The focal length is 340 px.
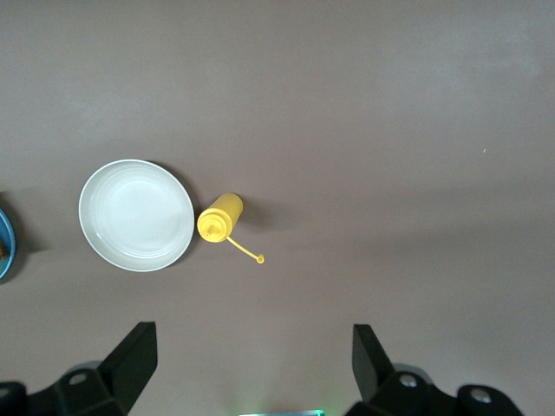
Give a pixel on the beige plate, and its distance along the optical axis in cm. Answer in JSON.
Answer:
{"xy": [136, 215], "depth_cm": 59.0}

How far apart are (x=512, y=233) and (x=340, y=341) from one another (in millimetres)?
368

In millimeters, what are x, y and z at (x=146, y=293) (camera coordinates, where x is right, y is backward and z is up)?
(-249, -629, -158)

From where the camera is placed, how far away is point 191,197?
586 millimetres

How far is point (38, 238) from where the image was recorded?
1.995ft

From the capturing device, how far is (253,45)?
0.530 metres

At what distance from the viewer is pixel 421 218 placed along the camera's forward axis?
0.589 meters

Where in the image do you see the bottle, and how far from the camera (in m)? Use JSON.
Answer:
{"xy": [220, 218], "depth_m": 0.434}

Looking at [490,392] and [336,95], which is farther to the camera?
[336,95]

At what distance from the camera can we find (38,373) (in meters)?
0.671

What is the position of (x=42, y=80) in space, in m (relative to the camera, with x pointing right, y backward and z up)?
(-0.389, -0.546, 0.213)

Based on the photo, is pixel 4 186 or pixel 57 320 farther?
pixel 57 320

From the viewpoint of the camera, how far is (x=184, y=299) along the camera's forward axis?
0.630 m

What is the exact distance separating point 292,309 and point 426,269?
0.256 m

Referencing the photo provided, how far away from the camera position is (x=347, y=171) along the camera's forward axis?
1.878ft

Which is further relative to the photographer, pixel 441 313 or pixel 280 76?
pixel 441 313

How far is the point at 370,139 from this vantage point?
0.560 m

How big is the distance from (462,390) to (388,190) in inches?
19.85

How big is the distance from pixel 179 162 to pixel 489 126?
52.2 cm
